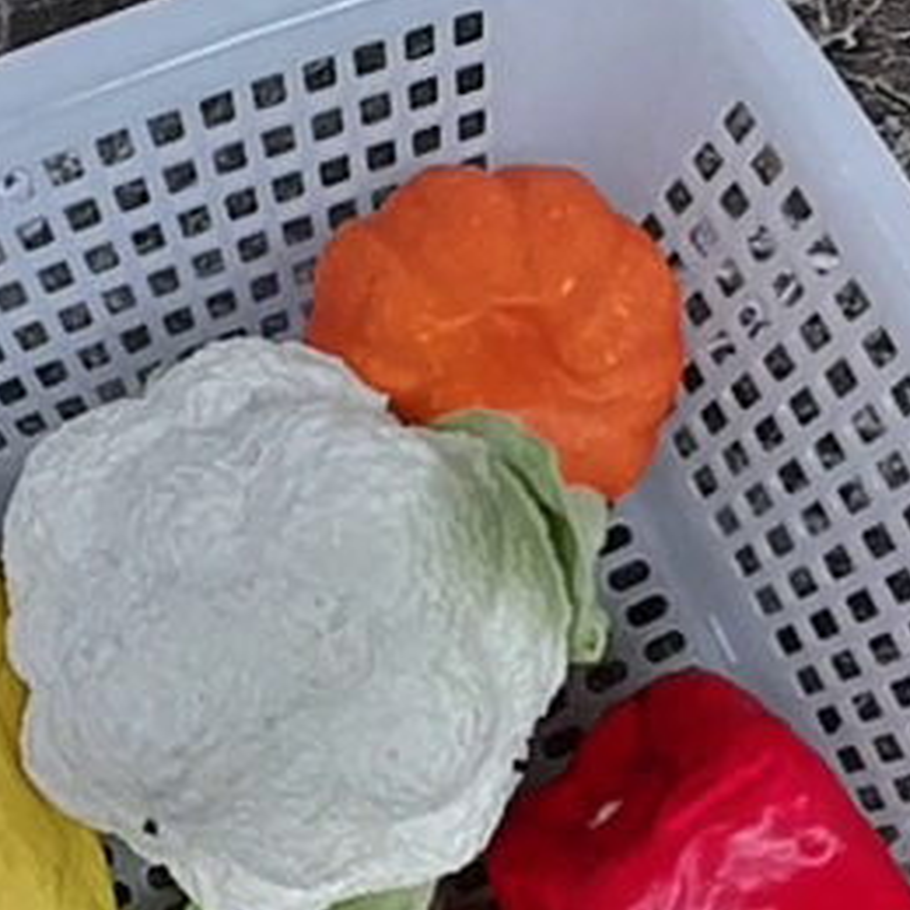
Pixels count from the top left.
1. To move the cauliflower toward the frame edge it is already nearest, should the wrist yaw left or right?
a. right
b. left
a.
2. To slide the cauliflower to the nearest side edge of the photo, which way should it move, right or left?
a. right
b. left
b.
